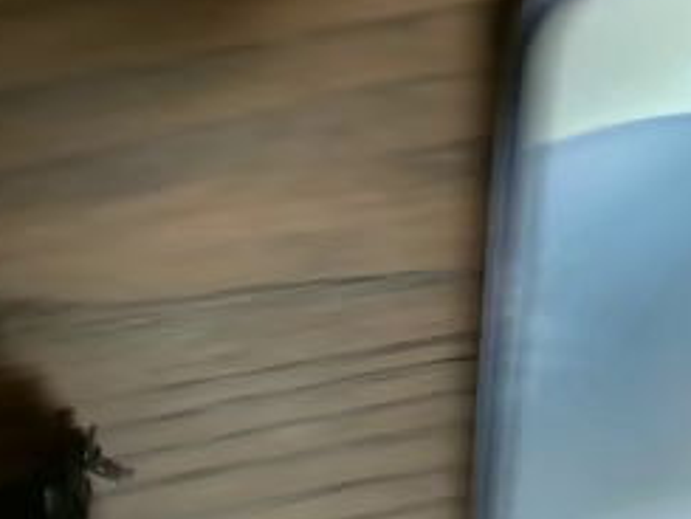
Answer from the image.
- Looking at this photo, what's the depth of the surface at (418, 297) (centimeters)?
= 10.0
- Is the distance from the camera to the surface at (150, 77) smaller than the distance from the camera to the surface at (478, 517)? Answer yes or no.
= yes
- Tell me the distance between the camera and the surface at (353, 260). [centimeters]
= 9.6
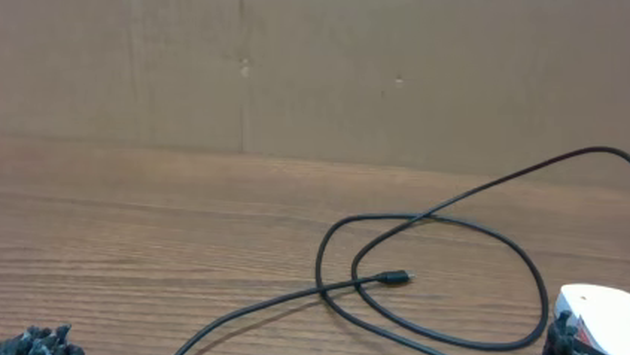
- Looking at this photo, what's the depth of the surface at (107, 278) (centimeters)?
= 40.1
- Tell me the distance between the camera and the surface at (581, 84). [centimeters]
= 56.7
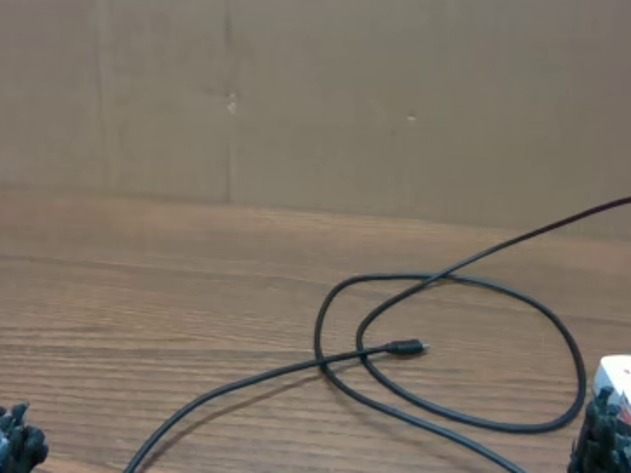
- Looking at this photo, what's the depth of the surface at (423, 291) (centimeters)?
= 49.4
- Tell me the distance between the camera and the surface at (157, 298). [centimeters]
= 46.5
